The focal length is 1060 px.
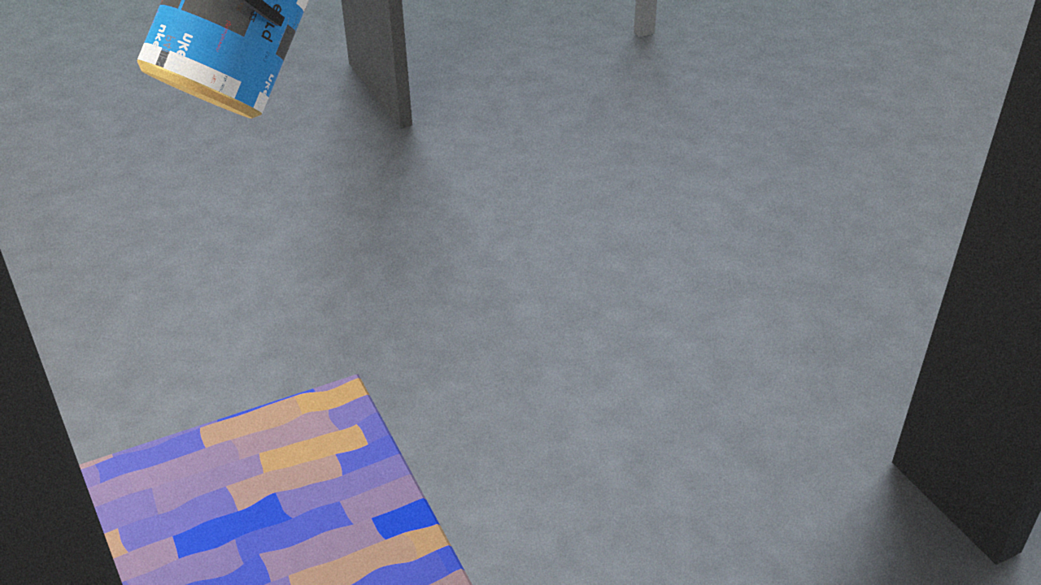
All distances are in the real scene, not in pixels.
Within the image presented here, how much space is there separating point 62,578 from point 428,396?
64.66 inches

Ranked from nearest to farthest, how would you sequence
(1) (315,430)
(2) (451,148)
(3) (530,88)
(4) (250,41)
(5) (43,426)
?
1. (5) (43,426)
2. (4) (250,41)
3. (1) (315,430)
4. (2) (451,148)
5. (3) (530,88)

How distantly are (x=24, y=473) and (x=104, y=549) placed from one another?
6.9 cm

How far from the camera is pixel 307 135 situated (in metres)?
2.74

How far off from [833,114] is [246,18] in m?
2.44

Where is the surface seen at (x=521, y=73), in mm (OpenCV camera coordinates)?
(3, -620, 2992)

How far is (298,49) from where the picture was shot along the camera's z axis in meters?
3.13

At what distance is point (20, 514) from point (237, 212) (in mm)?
2216

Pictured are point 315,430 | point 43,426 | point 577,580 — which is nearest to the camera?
point 43,426

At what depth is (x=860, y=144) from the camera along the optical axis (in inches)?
105.31

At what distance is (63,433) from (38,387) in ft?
0.09

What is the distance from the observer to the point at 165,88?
294.2cm

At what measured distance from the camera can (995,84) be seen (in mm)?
2911

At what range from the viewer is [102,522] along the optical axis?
0.69 metres

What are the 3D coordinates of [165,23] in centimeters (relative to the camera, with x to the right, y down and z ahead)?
(-19.5, -14.8, 58.3)

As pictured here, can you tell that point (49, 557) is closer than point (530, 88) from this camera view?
Yes

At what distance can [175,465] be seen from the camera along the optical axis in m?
0.73

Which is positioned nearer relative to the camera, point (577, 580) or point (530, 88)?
point (577, 580)

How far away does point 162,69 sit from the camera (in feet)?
1.90

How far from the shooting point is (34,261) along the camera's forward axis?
7.635 feet

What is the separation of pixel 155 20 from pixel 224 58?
4.9 cm

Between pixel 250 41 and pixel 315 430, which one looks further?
pixel 315 430

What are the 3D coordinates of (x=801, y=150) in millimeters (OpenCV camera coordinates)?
(705, -356, 2654)
